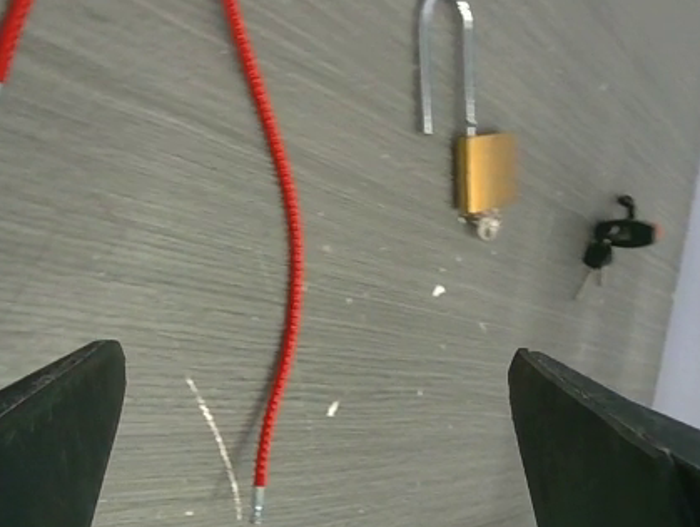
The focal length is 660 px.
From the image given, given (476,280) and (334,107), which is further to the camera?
(476,280)

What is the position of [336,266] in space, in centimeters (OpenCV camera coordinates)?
(-0.7, 0.2, 32.8)

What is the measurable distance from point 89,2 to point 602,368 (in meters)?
0.567

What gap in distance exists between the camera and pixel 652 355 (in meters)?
0.758

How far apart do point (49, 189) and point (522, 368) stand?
0.533 feet

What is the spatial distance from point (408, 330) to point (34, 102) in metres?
0.238

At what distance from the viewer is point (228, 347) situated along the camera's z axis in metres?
0.281

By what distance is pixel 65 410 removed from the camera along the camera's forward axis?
113mm

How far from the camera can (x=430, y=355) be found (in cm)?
40.2

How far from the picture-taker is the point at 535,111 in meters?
0.467

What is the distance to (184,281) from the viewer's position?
0.851 ft

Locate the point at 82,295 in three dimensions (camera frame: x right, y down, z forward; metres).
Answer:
(-0.094, 0.011, 0.227)

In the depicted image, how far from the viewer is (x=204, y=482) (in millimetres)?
279

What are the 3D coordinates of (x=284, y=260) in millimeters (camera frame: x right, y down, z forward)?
(-30, -1, 300)

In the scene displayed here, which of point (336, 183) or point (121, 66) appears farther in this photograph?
point (336, 183)

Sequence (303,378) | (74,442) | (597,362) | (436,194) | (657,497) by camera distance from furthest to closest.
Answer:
(597,362)
(436,194)
(303,378)
(74,442)
(657,497)

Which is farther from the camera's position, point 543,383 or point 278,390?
point 278,390

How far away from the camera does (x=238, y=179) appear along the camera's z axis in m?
0.274

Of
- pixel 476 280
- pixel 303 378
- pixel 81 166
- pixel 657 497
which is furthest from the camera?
pixel 476 280

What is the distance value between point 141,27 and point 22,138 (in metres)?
0.060

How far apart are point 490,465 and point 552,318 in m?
0.131

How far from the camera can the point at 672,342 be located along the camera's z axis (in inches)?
31.91

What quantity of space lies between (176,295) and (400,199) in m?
0.149
